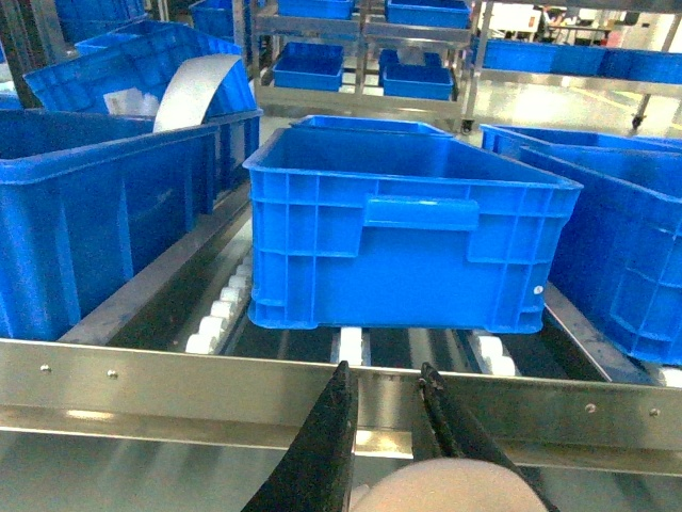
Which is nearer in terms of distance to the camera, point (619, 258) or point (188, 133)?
point (619, 258)

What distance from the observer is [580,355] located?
0.41 m

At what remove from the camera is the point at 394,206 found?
0.37 meters

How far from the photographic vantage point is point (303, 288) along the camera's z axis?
16.29 inches

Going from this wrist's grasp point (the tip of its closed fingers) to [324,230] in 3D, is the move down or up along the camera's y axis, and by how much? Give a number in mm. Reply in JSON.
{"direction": "up", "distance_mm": 55}

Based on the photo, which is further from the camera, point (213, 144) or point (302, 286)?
point (213, 144)

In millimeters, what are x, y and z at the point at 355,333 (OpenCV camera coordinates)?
(4, 69, 440)

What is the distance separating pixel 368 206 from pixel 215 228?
41.0cm

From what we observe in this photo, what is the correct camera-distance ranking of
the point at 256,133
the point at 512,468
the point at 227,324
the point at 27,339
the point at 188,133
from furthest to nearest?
the point at 256,133 > the point at 188,133 > the point at 227,324 > the point at 27,339 > the point at 512,468

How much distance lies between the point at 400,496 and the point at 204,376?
31.5cm

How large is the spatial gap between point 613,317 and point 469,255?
0.18 m

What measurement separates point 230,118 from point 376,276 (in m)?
0.60

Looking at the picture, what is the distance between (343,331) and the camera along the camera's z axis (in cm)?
44.4

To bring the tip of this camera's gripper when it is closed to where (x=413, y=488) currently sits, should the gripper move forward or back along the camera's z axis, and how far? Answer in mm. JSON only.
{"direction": "back", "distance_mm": 26}

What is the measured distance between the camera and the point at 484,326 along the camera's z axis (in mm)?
451

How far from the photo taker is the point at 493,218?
39.5 cm

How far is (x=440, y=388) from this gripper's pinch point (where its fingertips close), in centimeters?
4.9

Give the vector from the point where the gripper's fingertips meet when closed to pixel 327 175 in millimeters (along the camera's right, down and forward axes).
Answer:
(-29, -100, 262)

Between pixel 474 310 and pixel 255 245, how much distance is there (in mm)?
231

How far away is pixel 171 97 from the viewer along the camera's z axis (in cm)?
69.6

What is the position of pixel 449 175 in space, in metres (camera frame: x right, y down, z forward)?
(0.177, -0.165, 0.772)

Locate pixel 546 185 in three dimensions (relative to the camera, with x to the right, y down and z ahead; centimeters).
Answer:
(17.5, -7.3, 38.2)

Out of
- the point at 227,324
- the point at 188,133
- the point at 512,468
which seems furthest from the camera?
the point at 188,133

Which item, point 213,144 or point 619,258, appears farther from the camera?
point 213,144

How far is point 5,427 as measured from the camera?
388 millimetres

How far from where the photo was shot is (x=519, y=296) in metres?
0.44

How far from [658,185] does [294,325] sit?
2.387 ft
